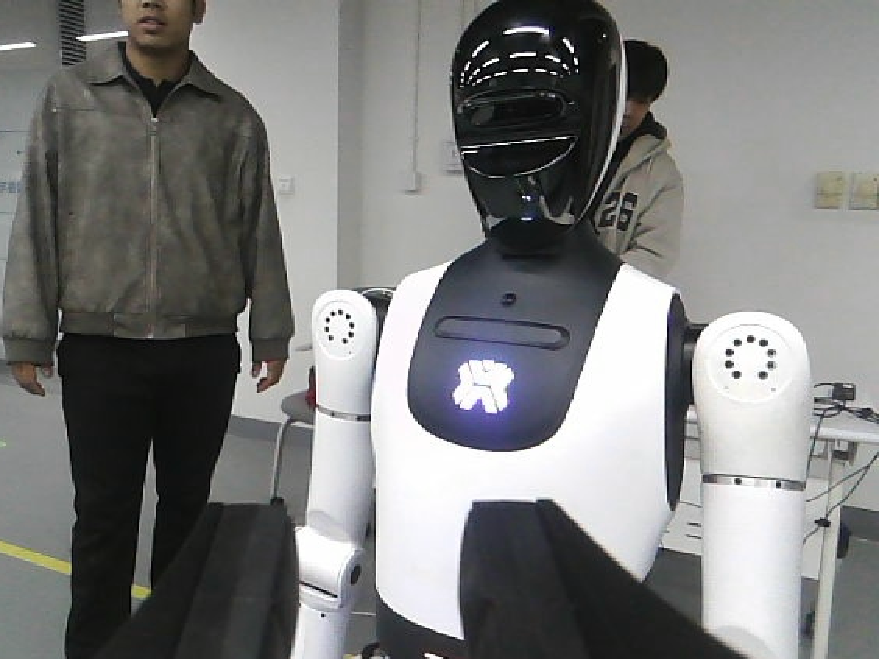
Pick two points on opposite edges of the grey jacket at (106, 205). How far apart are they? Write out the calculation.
Physical span ≈ 57.6 cm
Edges: (17, 207), (274, 203)
Span in the image = √((274 − 17)² + (207 − 203)²) = 257 px
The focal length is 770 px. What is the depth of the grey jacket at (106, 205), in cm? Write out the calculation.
Depth = focal length × physical span ÷ span in the image = 770 × 57.6 ÷ 257 = 172.6 cm
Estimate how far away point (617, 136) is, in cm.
72.0
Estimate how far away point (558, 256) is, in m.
0.75
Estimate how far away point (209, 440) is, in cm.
199.2
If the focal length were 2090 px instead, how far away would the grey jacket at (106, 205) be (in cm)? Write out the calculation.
Depth = focal length × physical span ÷ span in the image = 2090 × 57.6 ÷ 257 = 468.4 cm
